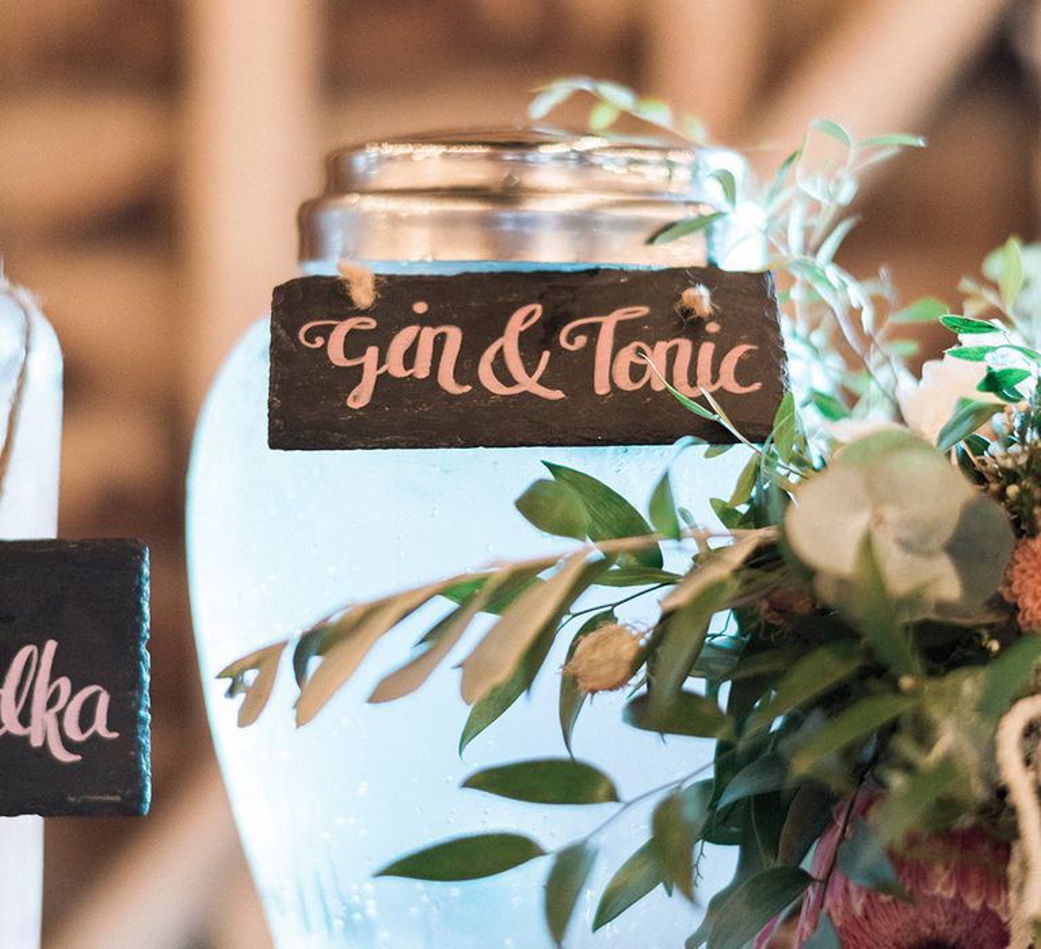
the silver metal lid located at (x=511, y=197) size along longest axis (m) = 0.135
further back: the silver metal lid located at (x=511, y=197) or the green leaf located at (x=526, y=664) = silver metal lid
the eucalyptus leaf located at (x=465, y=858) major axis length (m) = 0.042
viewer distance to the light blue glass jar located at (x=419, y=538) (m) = 0.590
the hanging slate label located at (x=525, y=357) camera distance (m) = 0.583
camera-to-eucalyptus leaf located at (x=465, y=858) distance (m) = 0.502
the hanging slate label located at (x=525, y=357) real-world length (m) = 0.148
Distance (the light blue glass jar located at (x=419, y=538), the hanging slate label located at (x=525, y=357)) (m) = 0.062
